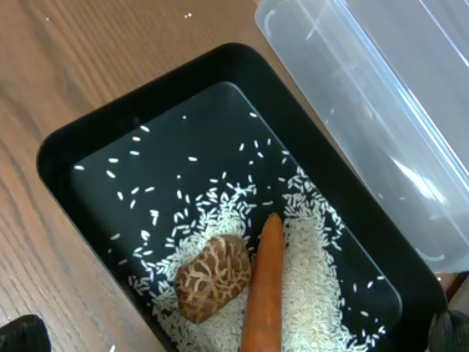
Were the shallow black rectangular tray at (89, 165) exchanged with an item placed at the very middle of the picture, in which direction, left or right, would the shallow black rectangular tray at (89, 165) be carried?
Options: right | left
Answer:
right
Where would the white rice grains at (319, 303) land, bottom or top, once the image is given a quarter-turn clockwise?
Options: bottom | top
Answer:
bottom
